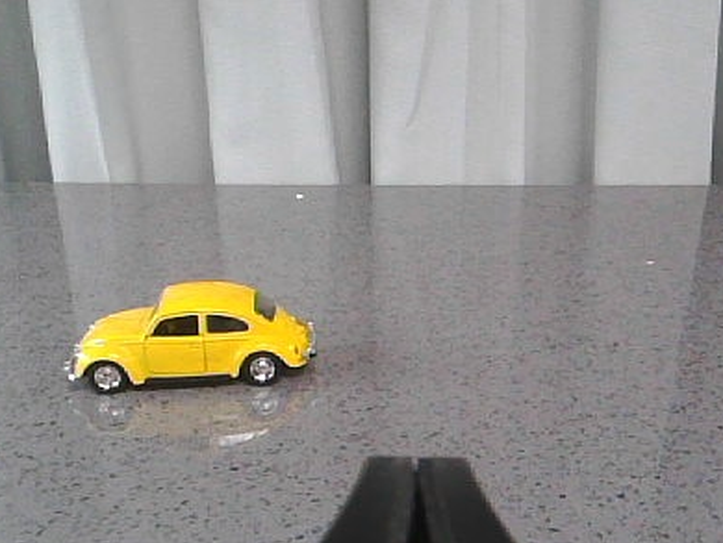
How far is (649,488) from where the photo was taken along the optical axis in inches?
13.24

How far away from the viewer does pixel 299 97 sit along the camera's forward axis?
73.6cm

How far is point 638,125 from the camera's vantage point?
2.361 feet

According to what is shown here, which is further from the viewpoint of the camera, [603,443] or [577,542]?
[603,443]

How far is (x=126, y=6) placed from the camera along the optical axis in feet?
2.432

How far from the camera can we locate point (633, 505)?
12.85 inches

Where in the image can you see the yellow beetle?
(193, 336)

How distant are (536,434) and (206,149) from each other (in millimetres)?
484

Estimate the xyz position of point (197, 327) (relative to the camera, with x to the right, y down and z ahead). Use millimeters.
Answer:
(-74, 25, 418)

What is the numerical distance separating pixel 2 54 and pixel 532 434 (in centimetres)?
59.0

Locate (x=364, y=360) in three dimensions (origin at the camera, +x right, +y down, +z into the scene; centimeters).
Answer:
(0.1, 4.4, 44.6)

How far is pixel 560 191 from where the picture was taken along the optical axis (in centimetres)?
72.1

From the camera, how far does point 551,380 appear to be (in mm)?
421

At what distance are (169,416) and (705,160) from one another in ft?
1.669

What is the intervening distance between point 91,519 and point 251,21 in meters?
0.480

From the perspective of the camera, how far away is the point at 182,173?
79.1 centimetres

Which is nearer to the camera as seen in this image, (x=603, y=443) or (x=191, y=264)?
(x=603, y=443)
